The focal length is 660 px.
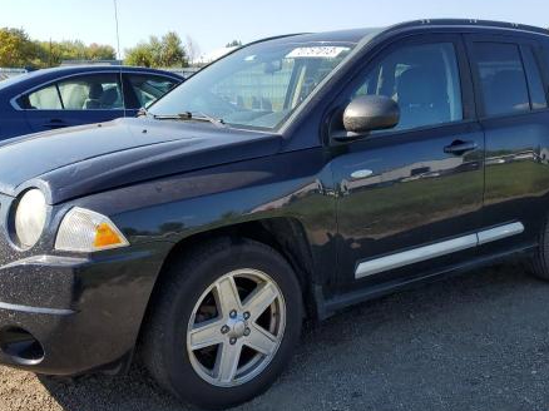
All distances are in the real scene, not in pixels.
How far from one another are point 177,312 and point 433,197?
1733 mm

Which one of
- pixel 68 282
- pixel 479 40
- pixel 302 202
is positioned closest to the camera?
pixel 68 282

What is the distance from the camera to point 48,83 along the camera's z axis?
22.7 feet

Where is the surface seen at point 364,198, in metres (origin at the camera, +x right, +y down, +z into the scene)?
(0.48, -0.04, 3.51)

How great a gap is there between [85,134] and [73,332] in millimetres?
1369

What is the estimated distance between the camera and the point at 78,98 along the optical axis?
7068mm

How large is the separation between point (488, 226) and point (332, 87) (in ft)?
4.95

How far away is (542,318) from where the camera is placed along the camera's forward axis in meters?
4.30

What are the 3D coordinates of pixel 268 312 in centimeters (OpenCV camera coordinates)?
(-3, 55, 334)

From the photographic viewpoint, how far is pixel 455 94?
13.5ft

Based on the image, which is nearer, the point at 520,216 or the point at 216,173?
the point at 216,173

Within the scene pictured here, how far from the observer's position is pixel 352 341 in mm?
3972

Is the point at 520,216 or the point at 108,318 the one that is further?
the point at 520,216

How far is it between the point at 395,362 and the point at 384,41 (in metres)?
1.85

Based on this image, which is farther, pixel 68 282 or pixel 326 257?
pixel 326 257

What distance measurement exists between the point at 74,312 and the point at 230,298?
74 centimetres

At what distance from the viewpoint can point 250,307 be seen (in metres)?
3.19

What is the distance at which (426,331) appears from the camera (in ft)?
13.5

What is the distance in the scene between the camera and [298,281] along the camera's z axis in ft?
11.3

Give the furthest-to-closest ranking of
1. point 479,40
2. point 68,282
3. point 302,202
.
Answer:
point 479,40, point 302,202, point 68,282

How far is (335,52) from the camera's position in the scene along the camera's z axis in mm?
3843

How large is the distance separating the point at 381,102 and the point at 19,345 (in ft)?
6.79

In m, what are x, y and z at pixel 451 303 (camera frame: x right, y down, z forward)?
(1.25, 0.69, 4.58)
